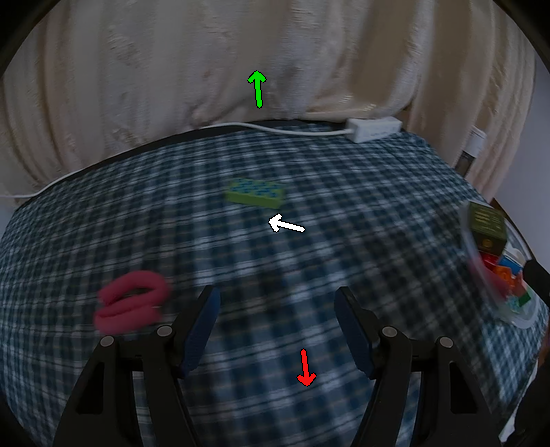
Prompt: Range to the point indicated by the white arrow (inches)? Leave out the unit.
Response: 8.8

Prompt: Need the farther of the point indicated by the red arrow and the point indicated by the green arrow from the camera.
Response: point indicated by the green arrow

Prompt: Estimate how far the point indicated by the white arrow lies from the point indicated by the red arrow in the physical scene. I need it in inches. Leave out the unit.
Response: 6.3

